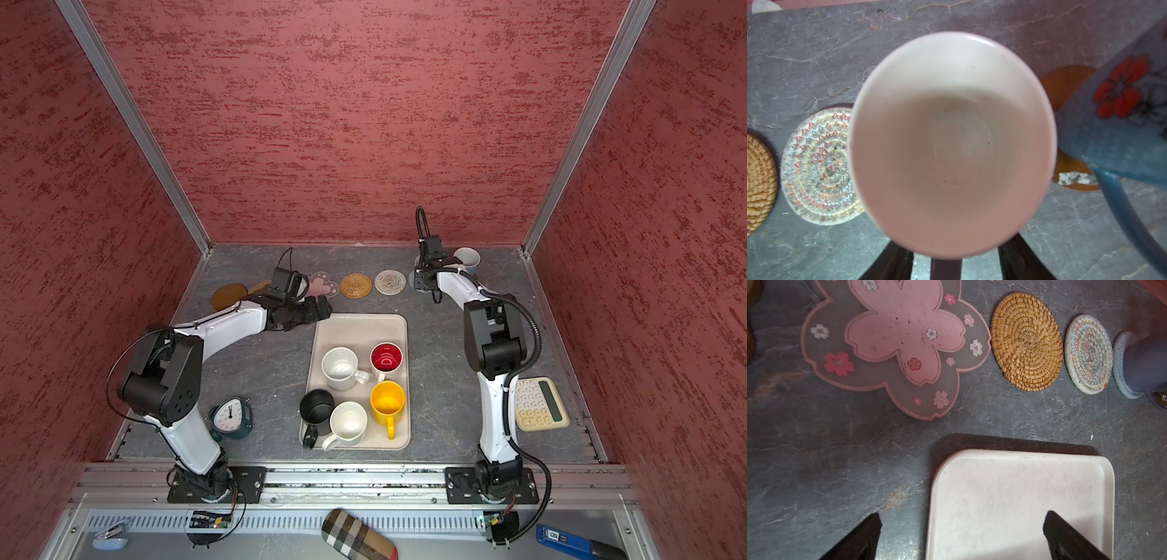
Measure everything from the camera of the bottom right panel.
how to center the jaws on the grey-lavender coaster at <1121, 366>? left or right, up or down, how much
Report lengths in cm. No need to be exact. right by 26, up by 5
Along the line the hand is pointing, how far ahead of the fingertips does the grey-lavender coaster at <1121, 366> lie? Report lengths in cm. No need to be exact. 22
